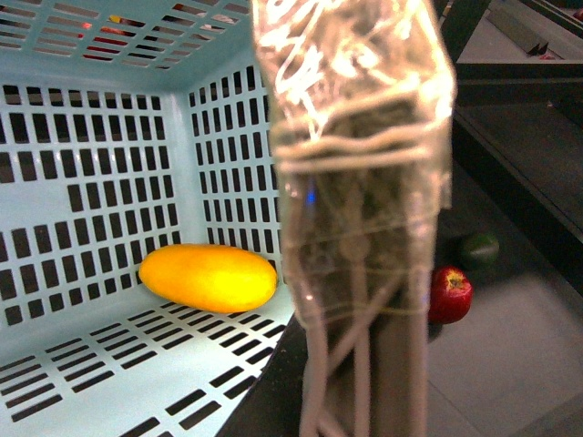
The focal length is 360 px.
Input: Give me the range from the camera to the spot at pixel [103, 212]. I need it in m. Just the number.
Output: 0.303
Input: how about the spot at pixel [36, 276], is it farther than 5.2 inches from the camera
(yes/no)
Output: yes
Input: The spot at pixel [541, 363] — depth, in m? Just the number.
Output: 0.602
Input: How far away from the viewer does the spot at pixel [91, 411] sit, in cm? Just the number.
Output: 20.9
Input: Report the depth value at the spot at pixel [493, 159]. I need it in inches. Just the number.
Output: 33.9
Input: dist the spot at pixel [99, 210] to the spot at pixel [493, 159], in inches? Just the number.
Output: 34.0
